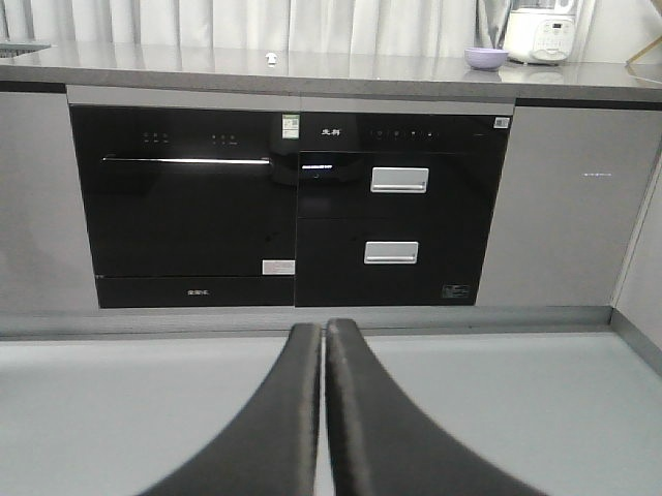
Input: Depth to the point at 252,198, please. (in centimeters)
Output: 147.1cm.
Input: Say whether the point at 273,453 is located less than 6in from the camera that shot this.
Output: Yep.
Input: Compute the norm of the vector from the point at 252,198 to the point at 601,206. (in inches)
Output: 41.0in.
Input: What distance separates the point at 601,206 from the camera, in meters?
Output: 1.571m.
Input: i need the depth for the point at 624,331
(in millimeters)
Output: 1740mm.
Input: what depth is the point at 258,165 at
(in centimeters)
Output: 142.2cm.
